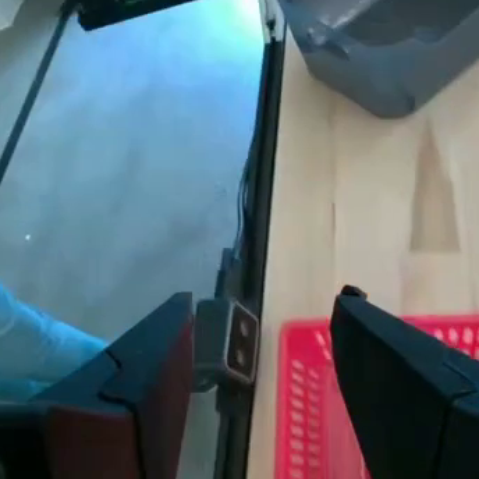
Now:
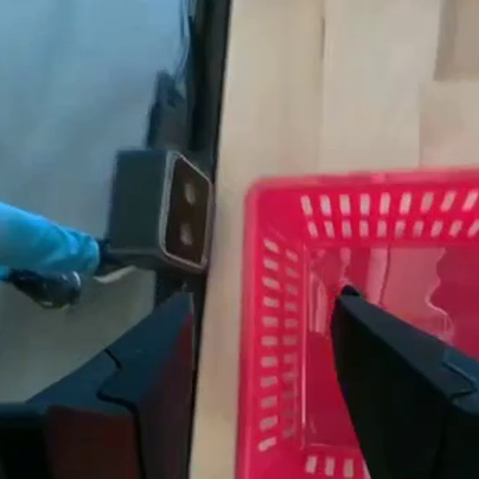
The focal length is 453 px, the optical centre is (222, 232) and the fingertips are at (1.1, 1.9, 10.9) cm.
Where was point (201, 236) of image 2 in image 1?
[250, 359]
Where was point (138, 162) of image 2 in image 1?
[210, 307]
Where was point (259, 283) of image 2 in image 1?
[289, 390]
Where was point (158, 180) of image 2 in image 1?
[224, 318]
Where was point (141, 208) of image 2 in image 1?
[212, 337]
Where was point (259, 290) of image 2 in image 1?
[289, 395]
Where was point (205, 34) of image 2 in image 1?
[254, 216]
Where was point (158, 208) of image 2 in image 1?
[224, 335]
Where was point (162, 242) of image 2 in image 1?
[225, 359]
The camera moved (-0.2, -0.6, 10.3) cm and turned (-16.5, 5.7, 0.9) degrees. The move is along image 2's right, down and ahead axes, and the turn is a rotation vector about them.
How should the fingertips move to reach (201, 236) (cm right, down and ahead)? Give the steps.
Match in image 1: (250, 359)
Lens distortion: small, but the parallax is too slight for a reliable depth
Depth ≈ 20.3 cm
Right of the camera = (x - centre x) × depth / focal length = (201 - 222) × 20.3 / 453 = -0.9 cm
Down from the camera = (y - centre y) × depth / focal length = (236 - 232) × 20.3 / 453 = 0.2 cm
Offset = (right, down, depth) - fingertips = (-0.9, 0.2, 20.3) - (1.1, 1.9, 10.9) = (-2.0, -1.7, 9.4) cm
Between the fingers? no
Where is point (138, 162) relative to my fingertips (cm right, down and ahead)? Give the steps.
Match in image 1: (210, 307)
Lens distortion: small
Corrected for the turn = (210, 307) rotated by (16.5, -5.7, -0.9) degrees = (165, 176)
Parallax in x = 165 - 138 = 27 px
Pixels from centre = 165 - 222 = -57 px
Depth = (focal length × move right - pixels from centre × move ahead) / parallax = (453 × (-0.2) - (-57) × 10.3) / 27 = (-90.6 - (-587.1)) / 27 = 496.5 / 27 = 18.4 cm
Right of the camera = (x - centre x) × depth / focal length = (138 - 222) × 18.4 / 453 = -3.4 cm
Down from the camera = (y - centre y) × depth / focal length = (162 - 232) × 18.4 / 453 = -2.8 cm
Offset = (right, down, depth) - fingertips = (-3.4, -2.8, 18.4) - (1.1, 1.9, 10.9) = (-4.5, -4.7, 7.5) cm
Between the fingers? no
